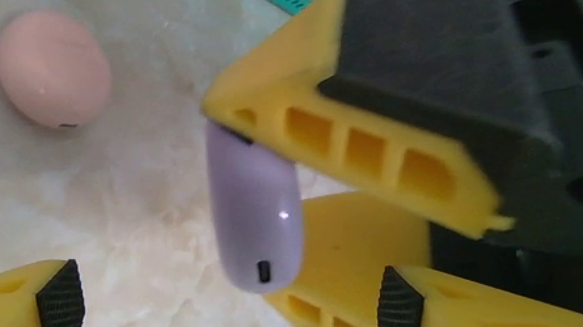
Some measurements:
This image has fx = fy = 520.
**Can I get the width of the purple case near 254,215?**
2.0 centimetres or so.

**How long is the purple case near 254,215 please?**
I'd guess 3.5 centimetres.

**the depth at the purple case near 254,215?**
Approximately 11.0 centimetres.

